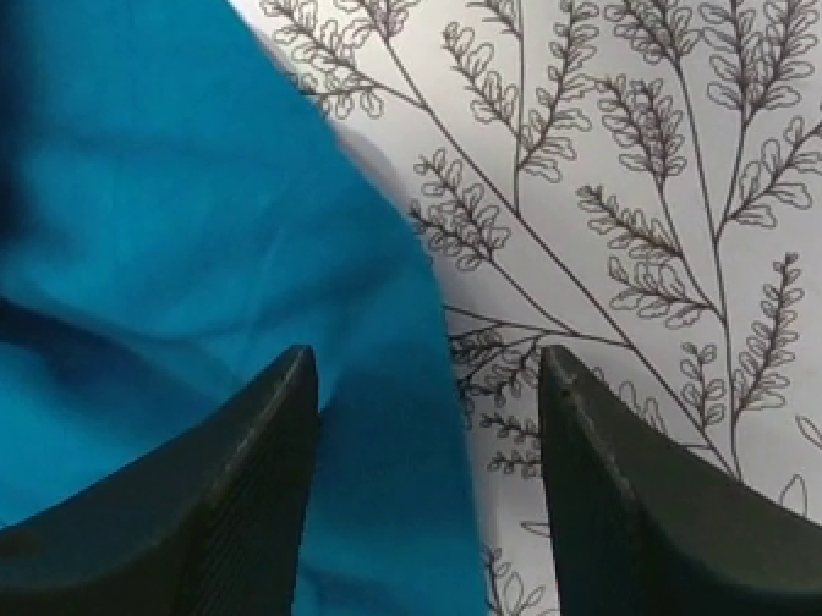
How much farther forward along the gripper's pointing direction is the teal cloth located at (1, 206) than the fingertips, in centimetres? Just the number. 2.2
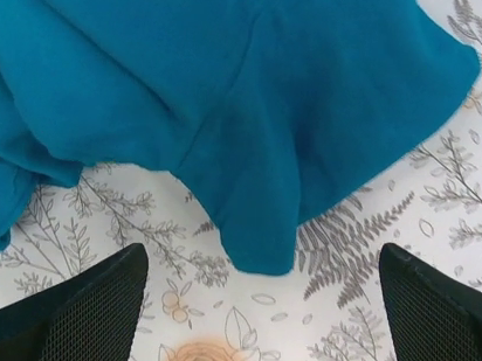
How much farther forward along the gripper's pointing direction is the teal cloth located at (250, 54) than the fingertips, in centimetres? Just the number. 6.0
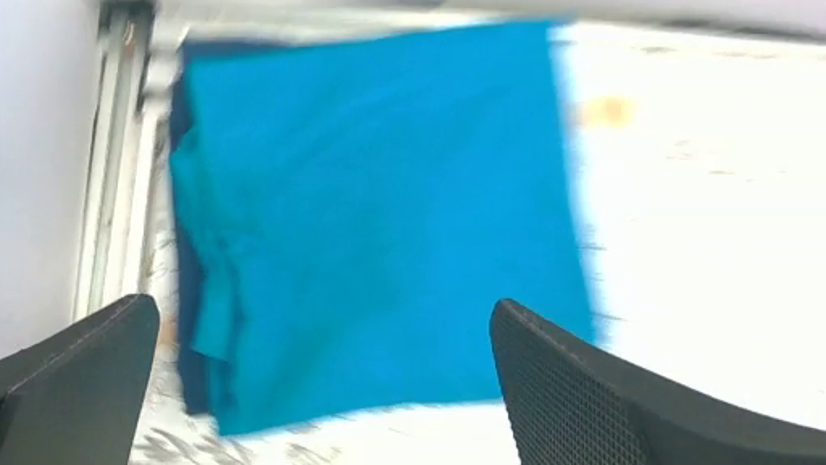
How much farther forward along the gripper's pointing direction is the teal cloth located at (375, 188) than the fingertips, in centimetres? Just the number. 15.1
